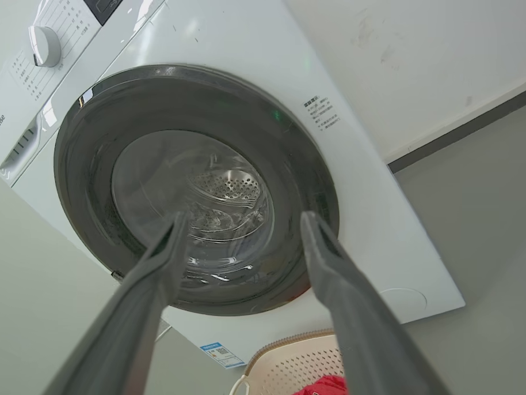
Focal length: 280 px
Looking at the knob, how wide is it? approx. 4.0 centimetres
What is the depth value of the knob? approx. 39.3 centimetres
